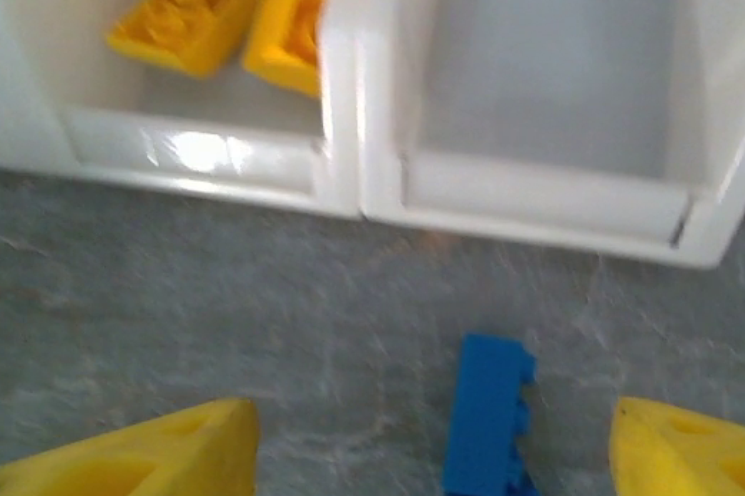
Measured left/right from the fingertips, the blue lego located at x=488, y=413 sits 0.7 inches to the right.
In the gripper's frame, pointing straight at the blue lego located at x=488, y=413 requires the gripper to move down.
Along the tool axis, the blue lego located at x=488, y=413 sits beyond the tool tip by 2.4 inches.
